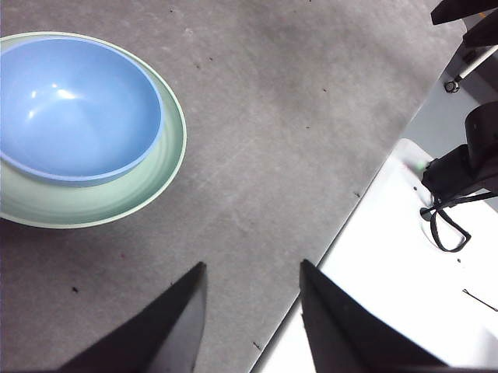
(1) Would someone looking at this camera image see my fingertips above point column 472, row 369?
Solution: Yes.
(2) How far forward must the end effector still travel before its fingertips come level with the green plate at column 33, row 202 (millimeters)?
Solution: Depth-wise, along the approach, the green plate at column 33, row 202 lies in front of the fingers by 133 millimetres.
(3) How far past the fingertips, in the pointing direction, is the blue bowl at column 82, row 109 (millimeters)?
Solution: The approach depth from the fingertips to the blue bowl at column 82, row 109 is about 218 millimetres.
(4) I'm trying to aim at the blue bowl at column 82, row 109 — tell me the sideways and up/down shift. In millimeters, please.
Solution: To aim the arm at the blue bowl at column 82, row 109, jog it 156 millimetres to the left and 25 millimetres up.
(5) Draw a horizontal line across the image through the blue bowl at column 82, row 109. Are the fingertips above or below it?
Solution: The fingertips appear below the blue bowl at column 82, row 109 in the image.
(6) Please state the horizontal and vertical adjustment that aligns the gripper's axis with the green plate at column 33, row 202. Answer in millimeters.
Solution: The in-plane displacement from the gripper axis to the green plate at column 33, row 202 amounts to 161 millimetres to the left and 30 millimetres down.
